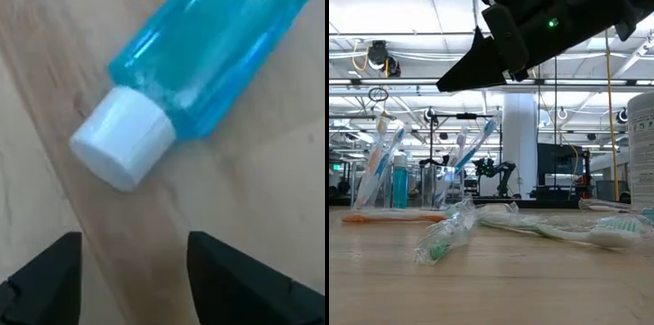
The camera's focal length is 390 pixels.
What's the range from the camera to pixel (x=321, y=83)? Reply in plain English. -> The z-distance from the camera to pixel (x=321, y=83) is 0.142 meters.
What distance is there between pixel (x=321, y=83) and the white cap located at (x=122, y=137)? Reply in plain English. -> The distance from pixel (x=321, y=83) to the white cap located at (x=122, y=137) is 0.078 meters.
Tell me how far into the scene pixel (x=62, y=186) sits, measured from the camera. Reply in plain English. -> The distance between the lens and pixel (x=62, y=186) is 0.111 meters.
What's the depth of pixel (x=143, y=237) in this frame? Reply in plain English. -> As far as I can tell, pixel (x=143, y=237) is 0.113 meters from the camera.
Tell me how far into the scene the white cap located at (x=122, y=137) sits, measured from the camera. Reply in plain English. -> The z-distance from the camera to the white cap located at (x=122, y=137) is 0.099 meters.
I need to know: is pixel (x=279, y=91) over 0.33 meters from the camera? -> no
Guess how far pixel (x=202, y=67) is from the lens. Reply in plain English. -> Pixel (x=202, y=67) has a depth from the camera of 0.111 meters.
